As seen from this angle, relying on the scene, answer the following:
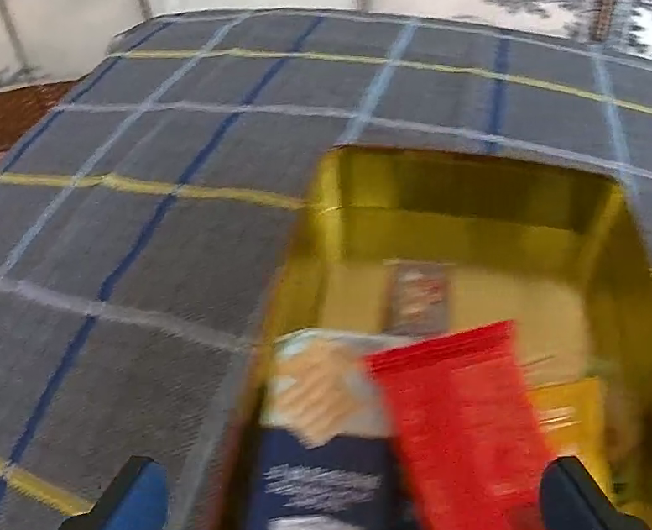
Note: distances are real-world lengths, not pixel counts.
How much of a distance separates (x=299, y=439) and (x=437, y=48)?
433 mm

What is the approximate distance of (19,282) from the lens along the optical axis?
1.023 feet

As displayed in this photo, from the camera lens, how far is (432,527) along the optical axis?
14.5 cm

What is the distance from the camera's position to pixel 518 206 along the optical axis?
0.963ft

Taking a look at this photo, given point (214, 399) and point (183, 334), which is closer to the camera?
point (214, 399)

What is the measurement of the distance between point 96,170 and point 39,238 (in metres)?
0.078

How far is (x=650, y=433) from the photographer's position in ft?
0.621

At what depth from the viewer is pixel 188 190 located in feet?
1.163

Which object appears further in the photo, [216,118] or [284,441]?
[216,118]

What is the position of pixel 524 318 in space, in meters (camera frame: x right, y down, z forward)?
(0.106, 0.027, 0.262)

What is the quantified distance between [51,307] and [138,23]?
104.6cm

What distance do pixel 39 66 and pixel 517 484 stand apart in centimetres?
156.4

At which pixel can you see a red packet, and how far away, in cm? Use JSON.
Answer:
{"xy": [474, 464], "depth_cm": 15.8}

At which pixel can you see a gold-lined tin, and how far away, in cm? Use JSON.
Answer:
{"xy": [466, 196], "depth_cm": 29.8}

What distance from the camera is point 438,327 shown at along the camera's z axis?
0.761ft

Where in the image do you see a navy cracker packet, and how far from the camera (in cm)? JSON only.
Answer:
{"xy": [319, 473], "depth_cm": 17.7}

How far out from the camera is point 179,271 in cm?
30.3

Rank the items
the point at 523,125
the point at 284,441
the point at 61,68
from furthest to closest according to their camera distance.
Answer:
1. the point at 61,68
2. the point at 523,125
3. the point at 284,441

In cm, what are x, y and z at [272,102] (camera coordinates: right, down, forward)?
(-4.7, -14.0, 42.7)

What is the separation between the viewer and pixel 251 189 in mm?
348
